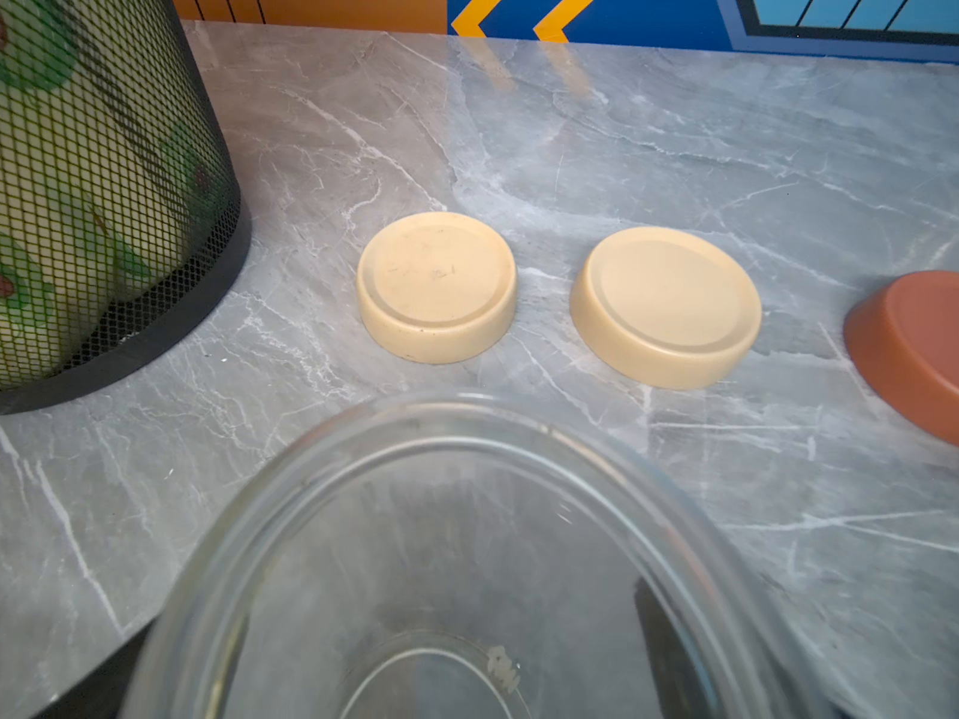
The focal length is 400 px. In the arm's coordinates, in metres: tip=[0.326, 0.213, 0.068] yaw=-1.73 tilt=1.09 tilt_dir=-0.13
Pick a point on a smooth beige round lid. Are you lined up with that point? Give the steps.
Smooth beige round lid: pixel (437, 286)
Spot straight below the gripper: (450, 607)
Offset right in the picture ~ -0.007 m
Offset up in the picture ~ 0.126 m
Picture right, in the arm's axes = (cos(yaw), sin(yaw)) = (cos(-1.73), sin(-1.73)) = (-0.159, -0.987)
Picture up, in the arm's axes = (-sin(yaw), cos(yaw)) = (0.987, -0.159)
Move = offset right * picture right + offset up * picture up = -0.007 * (-0.159, -0.987) + 0.126 * (0.987, -0.159) = (0.125, -0.013) m
Goal = tip + move = (0.326, 0.213) + (0.125, -0.013) = (0.451, 0.200) m
Distance to move = sqrt(0.125**2 + (-0.013)**2) = 0.126 m
Lined up (within 0.02 m)? 0.126 >= 0.02, so no
